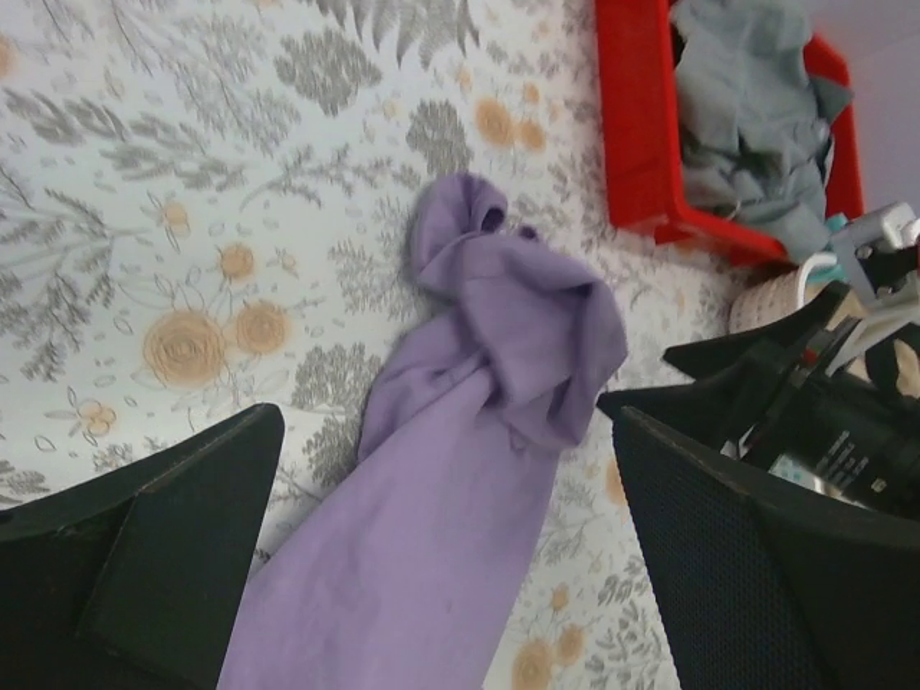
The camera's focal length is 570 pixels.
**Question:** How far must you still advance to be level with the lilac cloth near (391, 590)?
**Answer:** 0.018 meters

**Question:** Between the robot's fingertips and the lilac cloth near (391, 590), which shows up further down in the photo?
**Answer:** the lilac cloth near (391, 590)

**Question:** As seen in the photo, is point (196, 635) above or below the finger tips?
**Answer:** below

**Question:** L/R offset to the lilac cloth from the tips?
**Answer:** left 0.031 meters

